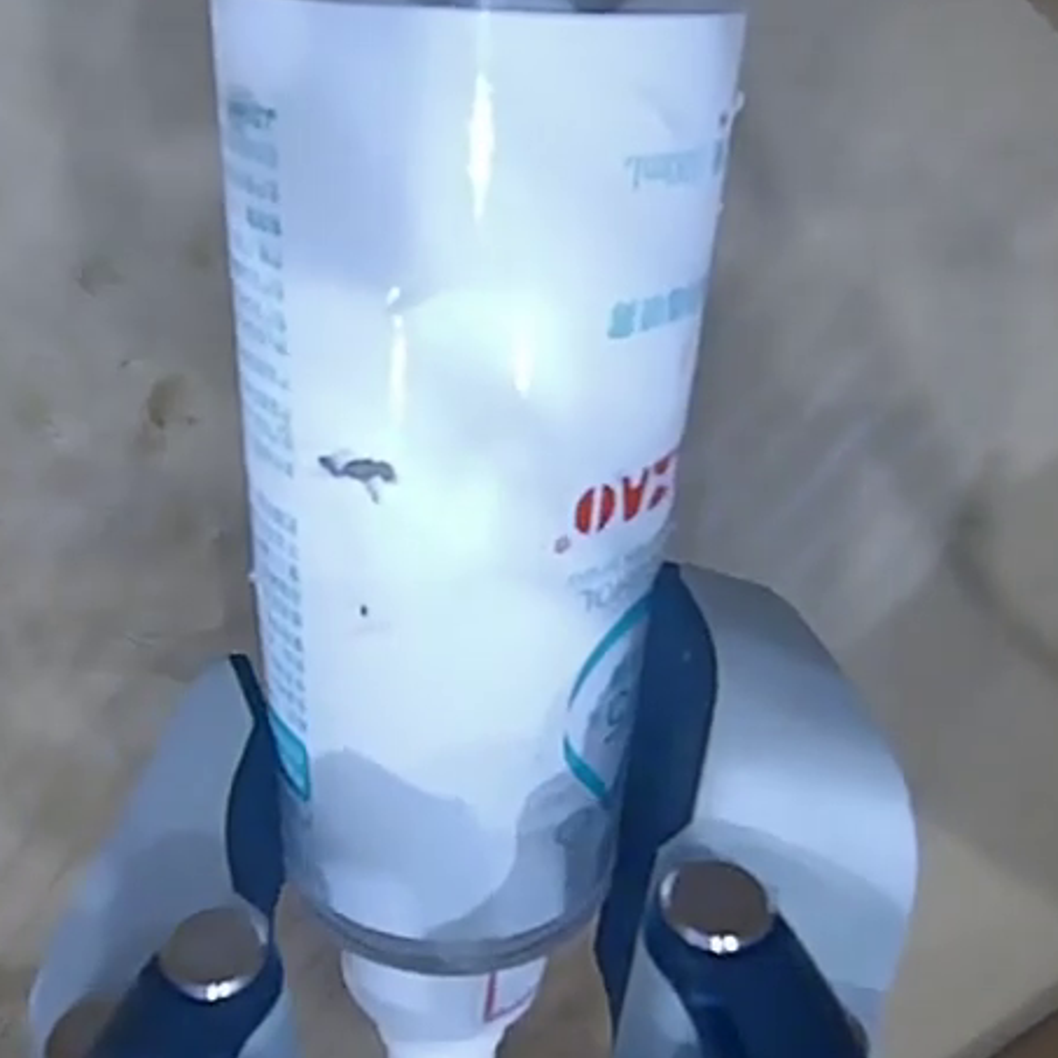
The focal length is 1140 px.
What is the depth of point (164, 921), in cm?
9.2
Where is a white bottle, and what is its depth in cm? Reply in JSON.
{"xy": [472, 103], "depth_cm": 7.3}
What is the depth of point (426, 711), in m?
0.097
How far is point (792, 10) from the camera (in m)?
0.108
